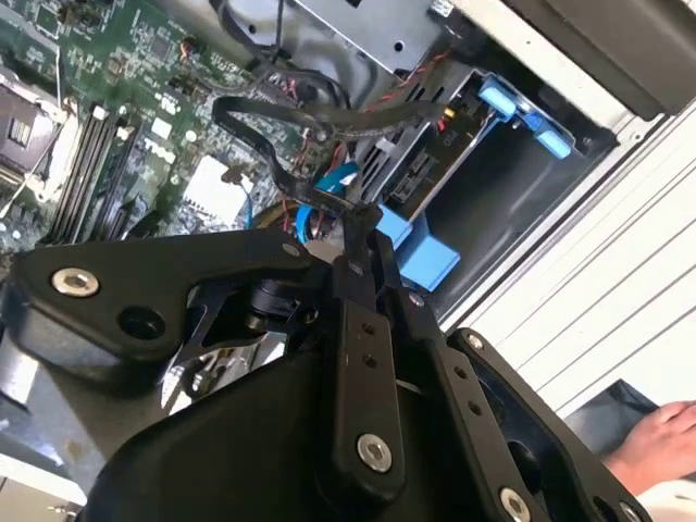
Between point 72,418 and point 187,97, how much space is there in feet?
1.026

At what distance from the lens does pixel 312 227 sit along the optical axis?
0.264 meters

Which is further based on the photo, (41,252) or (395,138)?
(395,138)

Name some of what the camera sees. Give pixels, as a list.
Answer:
- black wire [330, 198]

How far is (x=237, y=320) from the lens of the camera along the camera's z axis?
107mm

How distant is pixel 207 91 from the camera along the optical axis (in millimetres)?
324

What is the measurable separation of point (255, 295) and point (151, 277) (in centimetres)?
3.1

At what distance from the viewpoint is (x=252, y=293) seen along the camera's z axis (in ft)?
0.349

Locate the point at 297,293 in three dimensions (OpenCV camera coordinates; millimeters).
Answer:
(-12, 9, 109)

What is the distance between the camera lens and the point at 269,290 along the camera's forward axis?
4.17 inches

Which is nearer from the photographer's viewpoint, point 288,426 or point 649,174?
point 288,426

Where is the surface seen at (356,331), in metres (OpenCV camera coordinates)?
(0.002, 0.015, 0.090)

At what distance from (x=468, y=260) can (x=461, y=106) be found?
3.51 inches

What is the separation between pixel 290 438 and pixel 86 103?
0.360 m

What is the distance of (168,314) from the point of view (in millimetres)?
73

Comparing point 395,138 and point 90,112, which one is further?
point 90,112

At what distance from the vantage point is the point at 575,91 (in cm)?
17.0

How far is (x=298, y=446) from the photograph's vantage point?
6.9cm
